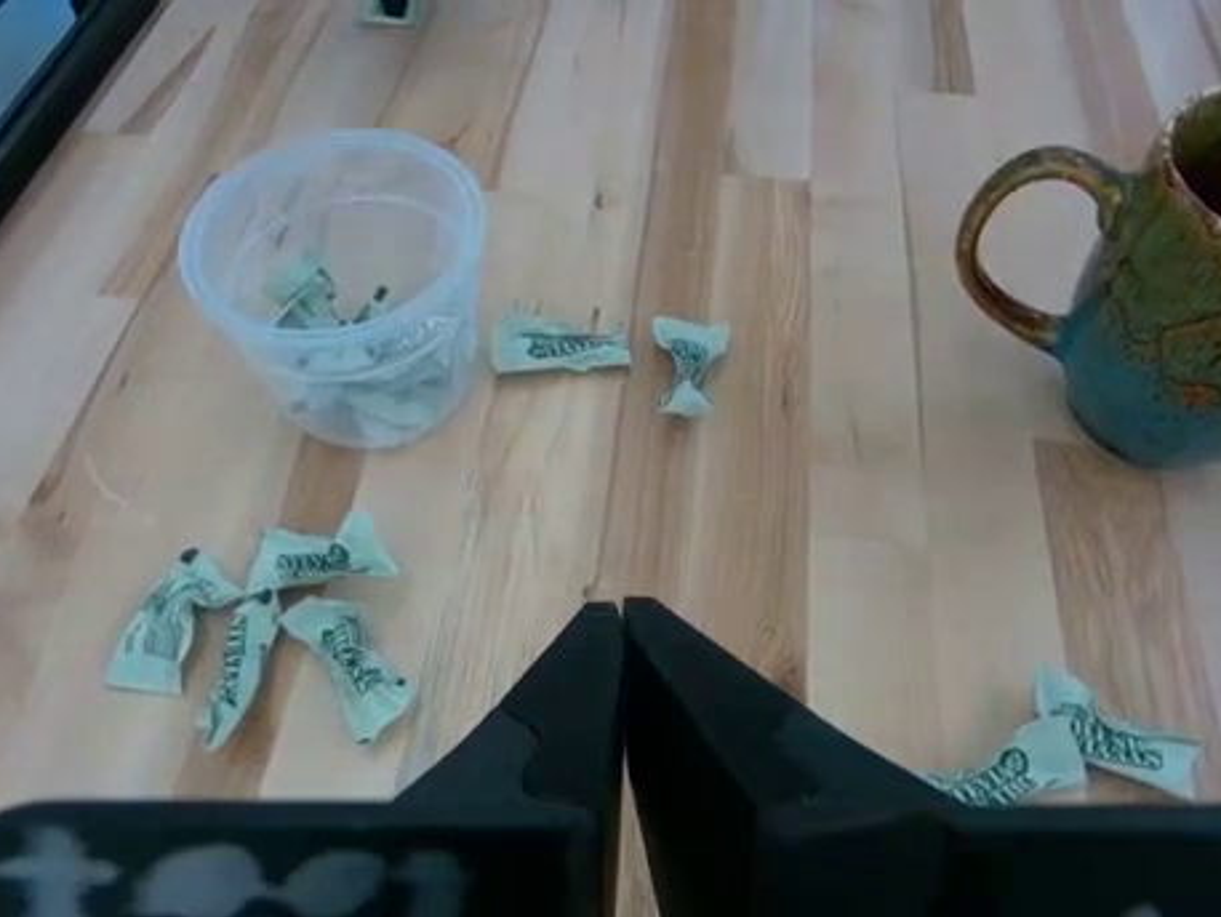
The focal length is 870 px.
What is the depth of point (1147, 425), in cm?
30.6
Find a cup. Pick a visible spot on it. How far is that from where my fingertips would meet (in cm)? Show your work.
Where the fingertips would meet: at (630, 640), depth ≈ 11.0 cm
Cup: at (339, 281), depth ≈ 36.5 cm
Forward = object depth − fingertip depth = 36.5 − 11.0 = 25.5 cm
Right of the fingertips ≈ -9.9 cm
Down from the fingertips ≈ -10.7 cm
Distance = √(forward² + right² + down²) = √(25.5² + (-9.9)² + (-10.7)²) = 29.4 cm
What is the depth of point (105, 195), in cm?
43.8
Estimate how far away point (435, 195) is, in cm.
32.4
